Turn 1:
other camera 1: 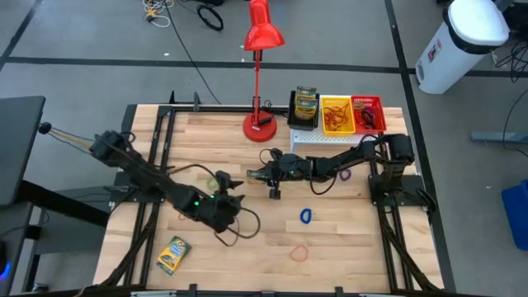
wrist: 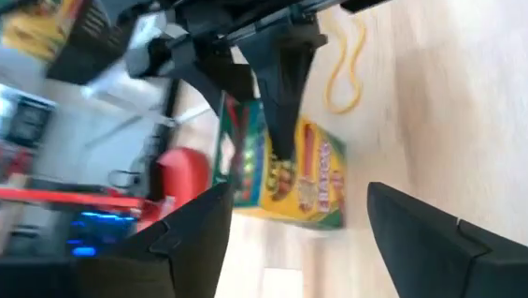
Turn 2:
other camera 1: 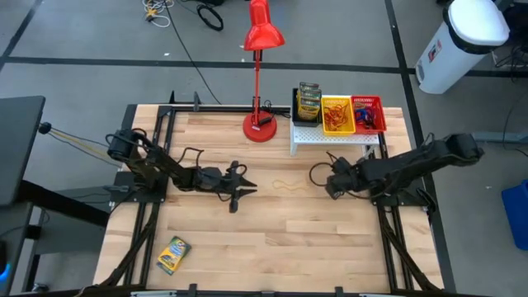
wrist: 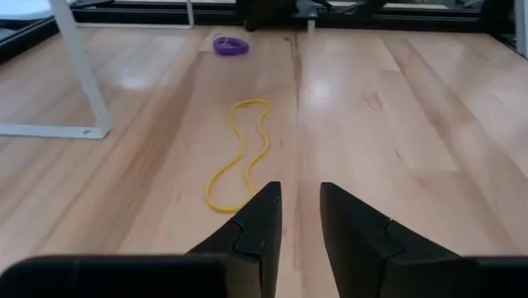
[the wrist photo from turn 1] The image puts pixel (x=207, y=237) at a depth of 8.0 cm.
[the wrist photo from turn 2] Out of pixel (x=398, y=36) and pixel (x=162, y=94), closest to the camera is pixel (x=162, y=94).
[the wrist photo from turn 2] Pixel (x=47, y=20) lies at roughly 49.3 cm from the camera.
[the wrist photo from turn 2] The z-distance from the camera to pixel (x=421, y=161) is 25.1 cm.
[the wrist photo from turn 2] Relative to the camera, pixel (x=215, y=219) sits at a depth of 20.8 cm.
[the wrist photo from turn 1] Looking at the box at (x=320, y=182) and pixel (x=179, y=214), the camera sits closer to pixel (x=179, y=214).
